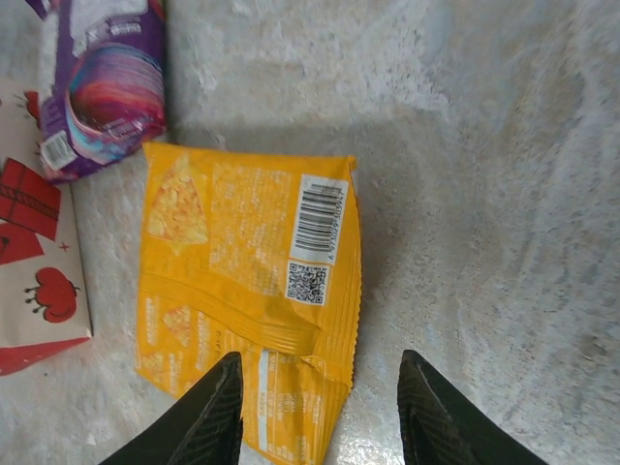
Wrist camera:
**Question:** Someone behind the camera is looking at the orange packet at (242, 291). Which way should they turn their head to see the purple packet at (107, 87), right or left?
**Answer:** left

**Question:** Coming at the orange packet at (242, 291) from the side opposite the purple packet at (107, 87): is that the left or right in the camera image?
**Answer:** right

